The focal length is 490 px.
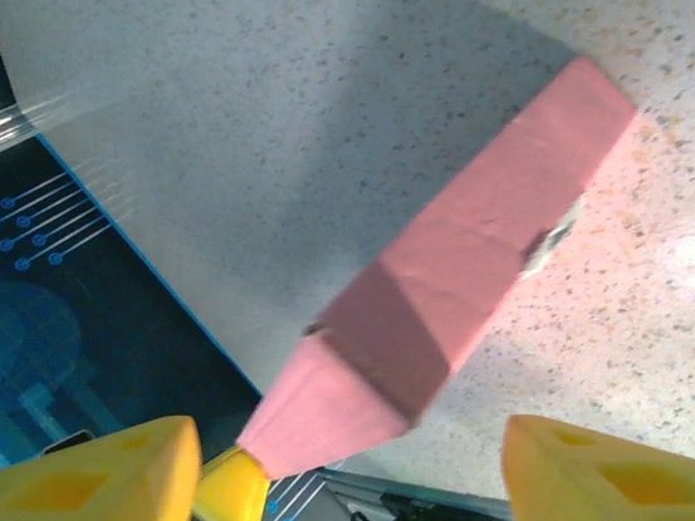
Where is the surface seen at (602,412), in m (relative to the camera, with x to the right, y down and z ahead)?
(0.130, 0.077, 0.250)

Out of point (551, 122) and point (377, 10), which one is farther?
point (377, 10)

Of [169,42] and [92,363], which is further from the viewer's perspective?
[92,363]

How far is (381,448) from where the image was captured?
0.51 metres

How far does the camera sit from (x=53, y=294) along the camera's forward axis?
0.72m

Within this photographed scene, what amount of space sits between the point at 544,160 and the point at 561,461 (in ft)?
0.29

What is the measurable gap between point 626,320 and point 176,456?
19.1cm

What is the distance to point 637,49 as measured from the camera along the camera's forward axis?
0.14 m

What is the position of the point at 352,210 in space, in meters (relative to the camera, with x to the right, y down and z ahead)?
(0.003, -0.030, 0.293)

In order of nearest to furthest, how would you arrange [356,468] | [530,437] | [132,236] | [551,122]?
1. [530,437]
2. [551,122]
3. [356,468]
4. [132,236]

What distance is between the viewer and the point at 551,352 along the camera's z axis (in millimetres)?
250

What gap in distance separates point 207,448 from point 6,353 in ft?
1.02

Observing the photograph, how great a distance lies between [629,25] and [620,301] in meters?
0.11

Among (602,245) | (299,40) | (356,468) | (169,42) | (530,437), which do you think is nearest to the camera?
(530,437)

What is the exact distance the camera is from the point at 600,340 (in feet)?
0.73

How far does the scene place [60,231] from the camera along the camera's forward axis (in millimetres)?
748

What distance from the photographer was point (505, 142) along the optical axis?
13.4 cm

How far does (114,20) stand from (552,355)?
1.210 feet

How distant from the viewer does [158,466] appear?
76mm

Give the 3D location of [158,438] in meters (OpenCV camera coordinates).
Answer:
(-0.031, 0.029, 0.080)

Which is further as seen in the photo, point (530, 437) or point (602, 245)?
point (602, 245)

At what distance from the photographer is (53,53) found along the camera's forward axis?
481 mm

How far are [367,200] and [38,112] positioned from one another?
594mm
